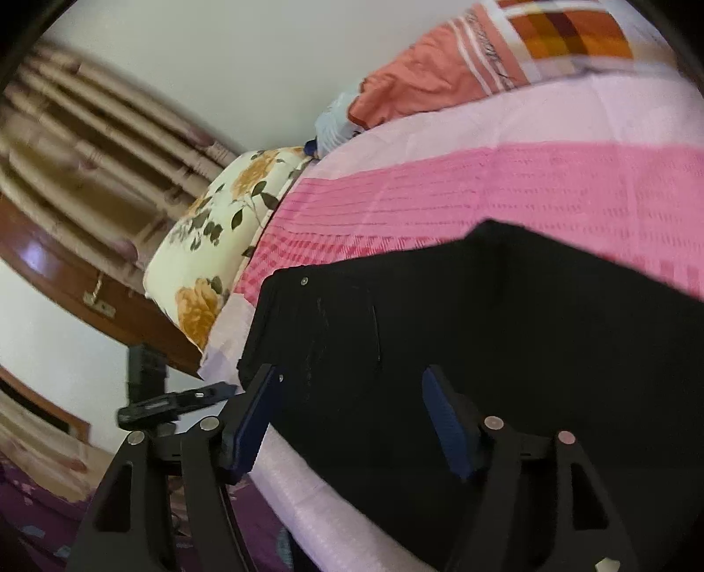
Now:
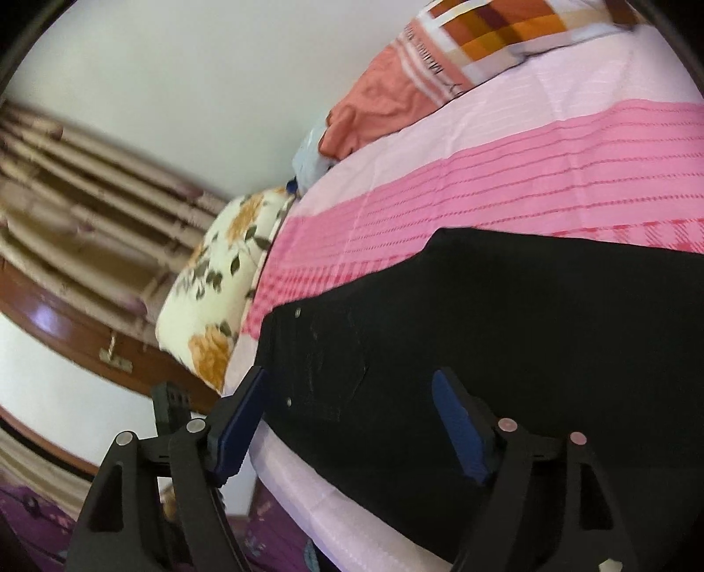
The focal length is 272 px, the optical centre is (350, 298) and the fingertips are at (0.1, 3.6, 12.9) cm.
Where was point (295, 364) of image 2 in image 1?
[293, 338]
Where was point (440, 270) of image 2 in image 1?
[480, 264]
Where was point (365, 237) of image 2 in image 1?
[389, 212]
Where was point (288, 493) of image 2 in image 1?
[272, 483]
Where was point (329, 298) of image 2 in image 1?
[342, 270]
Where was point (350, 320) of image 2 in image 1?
[366, 299]
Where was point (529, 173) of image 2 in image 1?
[582, 185]
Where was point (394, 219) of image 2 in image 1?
[426, 198]
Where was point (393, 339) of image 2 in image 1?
[417, 331]
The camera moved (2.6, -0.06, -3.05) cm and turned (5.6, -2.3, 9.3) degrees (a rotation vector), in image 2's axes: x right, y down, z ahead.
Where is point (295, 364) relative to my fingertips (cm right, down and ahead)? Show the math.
Same point in image 1: (293, 338)
Lens distortion: too large to triangulate
Estimated depth ~ 31.7 cm
Right of the camera ~ -6.7 cm
Down from the camera ~ 8.0 cm
From the fingertips = (right, down, depth) - fingertips = (-6.7, 8.0, 31.7) - (0.1, 3.6, 12.9) = (-6.8, 4.4, 18.8) cm
Between the fingers? no
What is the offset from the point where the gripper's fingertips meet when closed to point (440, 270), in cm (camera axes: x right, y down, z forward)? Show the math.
Same point in image 1: (480, 264)
Lens distortion: too large to triangulate
Estimated depth ~ 20.1 cm
Right of the camera ~ 7.0 cm
Down from the camera ~ -2.2 cm
From the fingertips = (right, down, depth) - fingertips = (7.0, -2.2, 20.1) - (0.1, 3.6, 12.9) = (6.9, -5.8, 7.2) cm
Between the fingers? no
